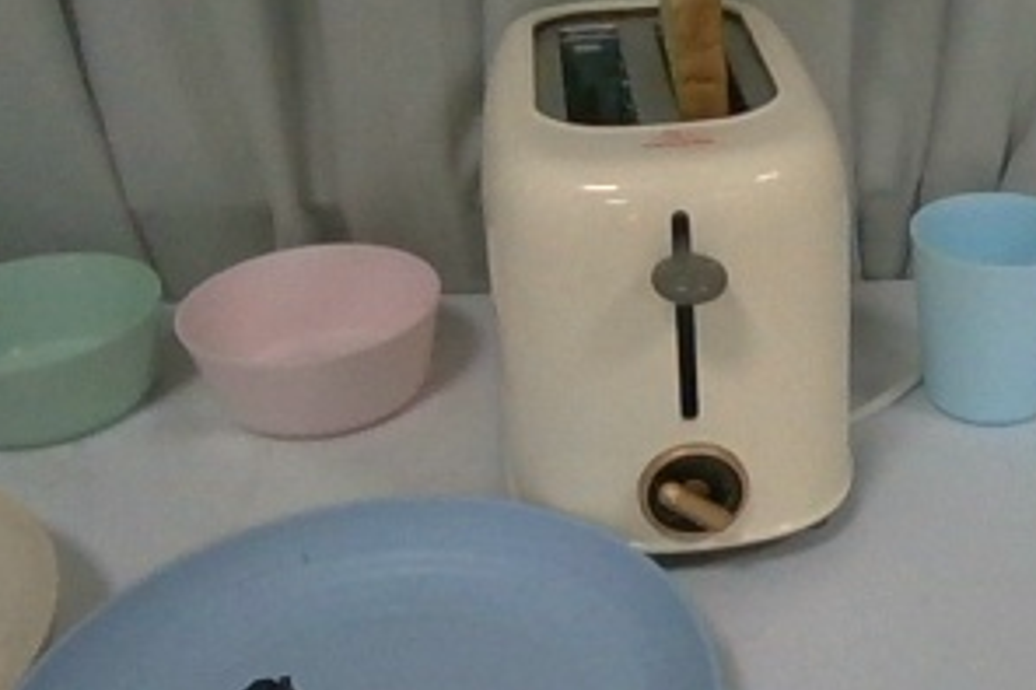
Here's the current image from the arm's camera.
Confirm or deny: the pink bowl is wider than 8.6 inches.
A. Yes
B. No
B.
